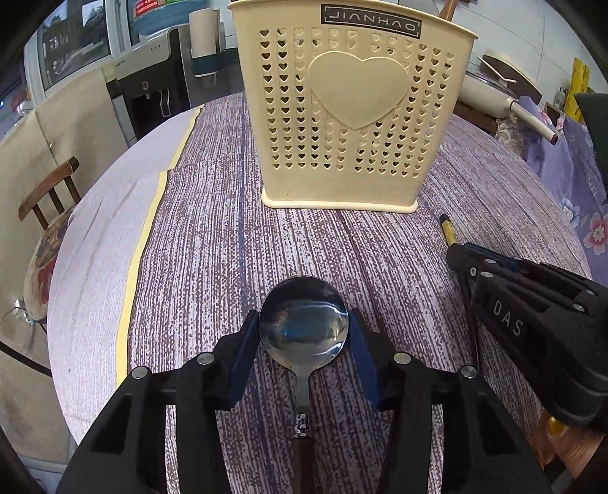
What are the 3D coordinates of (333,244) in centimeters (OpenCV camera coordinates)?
(2.0, -0.7, 15.7)

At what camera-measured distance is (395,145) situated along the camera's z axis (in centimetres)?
13.2

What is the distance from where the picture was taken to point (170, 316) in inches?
4.93

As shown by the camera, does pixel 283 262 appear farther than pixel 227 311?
Yes

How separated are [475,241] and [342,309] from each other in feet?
0.464

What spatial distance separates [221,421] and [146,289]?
0.337 feet

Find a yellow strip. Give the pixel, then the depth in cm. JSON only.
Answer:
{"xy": [132, 277], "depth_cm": 14.0}

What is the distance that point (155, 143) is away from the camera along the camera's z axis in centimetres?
27.9

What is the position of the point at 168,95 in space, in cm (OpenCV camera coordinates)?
(-42.7, -49.8, 50.6)

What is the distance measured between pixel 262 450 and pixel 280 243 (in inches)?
5.03

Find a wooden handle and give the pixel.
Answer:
(448, 7)

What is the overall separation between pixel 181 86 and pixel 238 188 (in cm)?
61.2

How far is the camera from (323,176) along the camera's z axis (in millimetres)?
157

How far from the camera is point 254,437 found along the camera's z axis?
87 mm

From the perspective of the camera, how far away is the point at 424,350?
0.112m

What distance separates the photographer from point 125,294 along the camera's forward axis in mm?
132

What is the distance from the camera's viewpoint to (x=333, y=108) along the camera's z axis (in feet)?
0.372

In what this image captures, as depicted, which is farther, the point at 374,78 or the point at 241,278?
the point at 241,278
